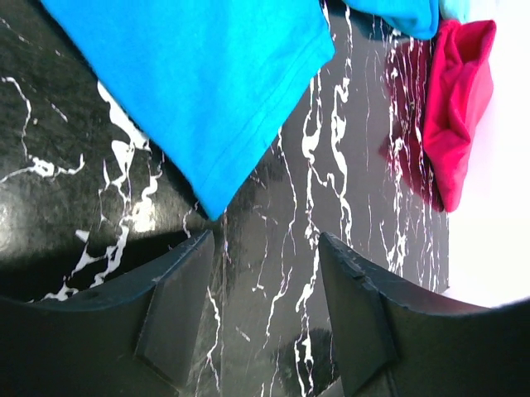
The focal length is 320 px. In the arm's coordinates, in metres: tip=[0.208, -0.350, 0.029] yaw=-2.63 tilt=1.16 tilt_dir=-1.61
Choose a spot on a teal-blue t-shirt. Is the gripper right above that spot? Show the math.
Teal-blue t-shirt: pixel (210, 76)
Where the gripper would land: (227, 240)
Gap right in the image: about -0.016 m
Gap up in the image: about 0.078 m
Image right, in the arm's axes = (cos(yaw), sin(yaw)) = (cos(-2.63), sin(-2.63)) = (-0.872, -0.490)
Image up, in the arm's axes = (-sin(yaw), cos(yaw)) = (0.490, -0.872)
Move = gap right * image right + gap up * image up = -0.016 * (-0.872, -0.490) + 0.078 * (0.490, -0.872) = (0.052, -0.060) m
Target = tip + move = (0.208, -0.350) + (0.052, -0.060) = (0.260, -0.410) m
Distance to move = sqrt(0.052^2 + (-0.060)^2) = 0.079 m
Lined up (within 0.02 m)? 0.079 >= 0.02, so no
